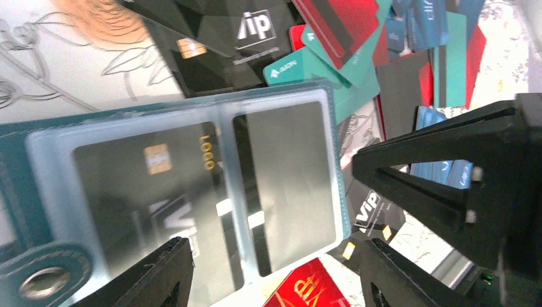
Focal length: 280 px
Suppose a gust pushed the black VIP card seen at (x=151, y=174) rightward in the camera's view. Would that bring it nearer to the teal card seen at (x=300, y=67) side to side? yes
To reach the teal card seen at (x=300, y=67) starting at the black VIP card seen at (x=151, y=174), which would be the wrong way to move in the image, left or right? left
